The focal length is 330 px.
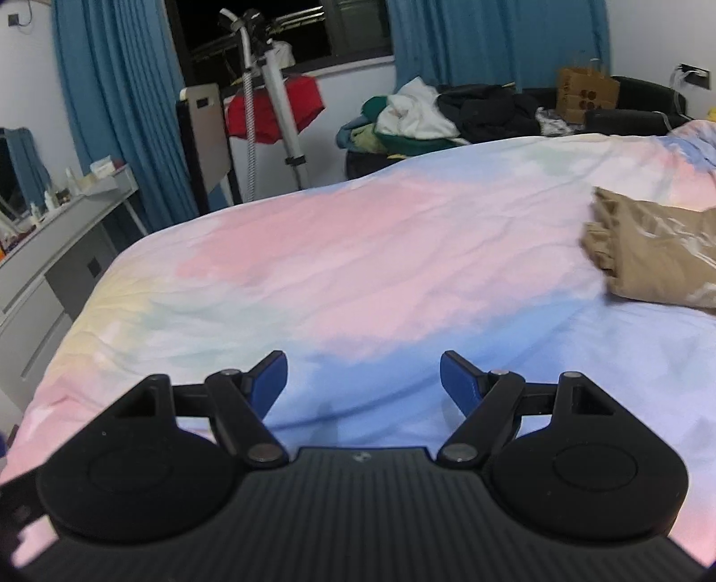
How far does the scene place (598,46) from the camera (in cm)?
120.3

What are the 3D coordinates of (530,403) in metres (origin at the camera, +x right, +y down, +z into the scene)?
(0.046, 0.034, 0.079)

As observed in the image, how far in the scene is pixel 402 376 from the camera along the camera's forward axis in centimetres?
23.8

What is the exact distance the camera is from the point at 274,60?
89.0 centimetres

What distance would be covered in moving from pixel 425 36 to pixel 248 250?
4.784 feet

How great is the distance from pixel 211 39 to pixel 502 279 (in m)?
2.293

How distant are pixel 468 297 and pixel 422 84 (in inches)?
48.95

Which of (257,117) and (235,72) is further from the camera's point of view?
(235,72)

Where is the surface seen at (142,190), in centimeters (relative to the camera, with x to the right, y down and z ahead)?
(-131.2, -53.2, 160.6)

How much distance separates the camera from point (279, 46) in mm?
1743

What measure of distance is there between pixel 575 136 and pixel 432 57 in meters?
1.112

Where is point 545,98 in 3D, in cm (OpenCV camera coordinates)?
(96.3, -96.7, 137.7)

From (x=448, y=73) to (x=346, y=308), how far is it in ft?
5.109

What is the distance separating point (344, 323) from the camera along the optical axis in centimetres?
29.2

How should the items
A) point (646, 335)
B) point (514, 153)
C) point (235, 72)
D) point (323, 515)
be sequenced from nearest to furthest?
point (323, 515), point (646, 335), point (514, 153), point (235, 72)

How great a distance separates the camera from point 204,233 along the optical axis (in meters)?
0.488

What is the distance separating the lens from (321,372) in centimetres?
25.1

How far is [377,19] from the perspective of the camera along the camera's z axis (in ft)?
4.521

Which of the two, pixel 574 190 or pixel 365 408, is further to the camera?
pixel 574 190

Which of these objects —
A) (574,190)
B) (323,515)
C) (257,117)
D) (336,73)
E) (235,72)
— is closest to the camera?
(323,515)

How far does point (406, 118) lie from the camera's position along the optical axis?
1094 millimetres

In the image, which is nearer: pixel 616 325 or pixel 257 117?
pixel 616 325

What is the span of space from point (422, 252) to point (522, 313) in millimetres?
134
